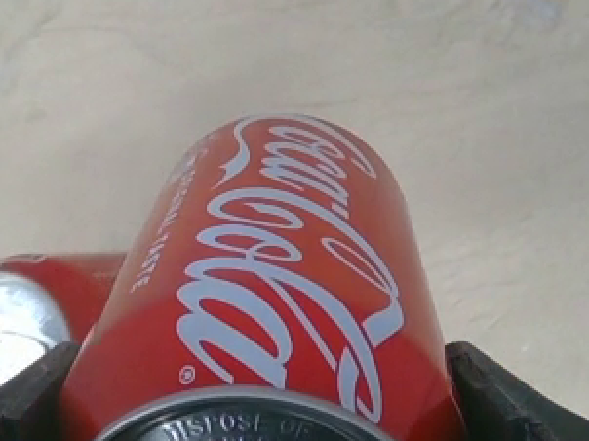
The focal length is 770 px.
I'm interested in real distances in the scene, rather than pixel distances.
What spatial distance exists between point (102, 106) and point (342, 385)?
11.51 inches

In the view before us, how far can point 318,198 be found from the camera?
0.143 metres

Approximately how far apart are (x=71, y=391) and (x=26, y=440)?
0.034 ft

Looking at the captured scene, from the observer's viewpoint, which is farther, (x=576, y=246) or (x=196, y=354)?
(x=576, y=246)

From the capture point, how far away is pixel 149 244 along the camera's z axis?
0.138m

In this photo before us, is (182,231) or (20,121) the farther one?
(20,121)

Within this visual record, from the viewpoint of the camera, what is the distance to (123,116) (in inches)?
14.27

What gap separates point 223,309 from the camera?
0.108 m

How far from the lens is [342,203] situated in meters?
0.143

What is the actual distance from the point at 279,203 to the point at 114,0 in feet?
0.862

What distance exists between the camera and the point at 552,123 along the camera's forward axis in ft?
1.028

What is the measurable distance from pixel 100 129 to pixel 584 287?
0.227 metres

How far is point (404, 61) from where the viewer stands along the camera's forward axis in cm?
33.0

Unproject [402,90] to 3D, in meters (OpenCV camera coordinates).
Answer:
(0.045, -0.054, 0.329)

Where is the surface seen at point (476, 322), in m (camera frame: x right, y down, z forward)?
(0.075, 0.043, 0.318)

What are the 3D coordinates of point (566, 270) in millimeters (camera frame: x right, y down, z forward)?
(109, 20, 310)

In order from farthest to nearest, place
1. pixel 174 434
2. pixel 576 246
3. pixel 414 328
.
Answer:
pixel 576 246
pixel 414 328
pixel 174 434

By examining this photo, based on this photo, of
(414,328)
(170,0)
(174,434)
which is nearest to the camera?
(174,434)

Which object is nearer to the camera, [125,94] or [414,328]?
[414,328]

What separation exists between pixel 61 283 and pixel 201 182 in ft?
0.376

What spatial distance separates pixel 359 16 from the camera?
0.335 m

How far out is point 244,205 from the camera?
13.8 cm

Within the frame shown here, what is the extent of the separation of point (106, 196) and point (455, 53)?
0.171m
